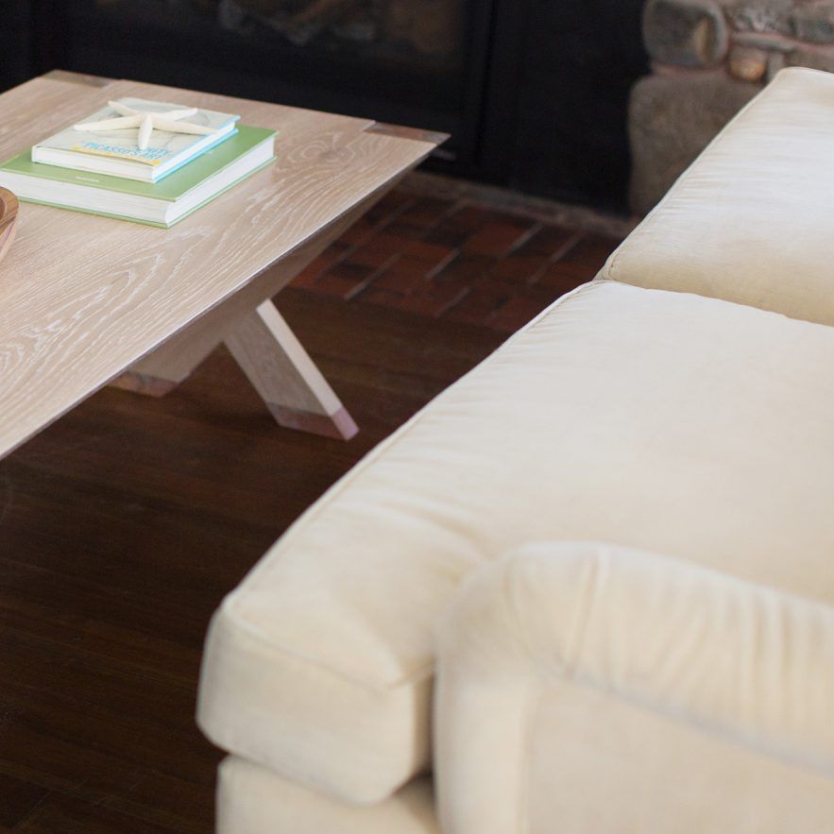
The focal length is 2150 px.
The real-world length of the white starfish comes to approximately 0.17 meters.
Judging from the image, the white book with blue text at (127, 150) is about 0.24 meters long.
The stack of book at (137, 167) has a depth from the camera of 2.50 meters.
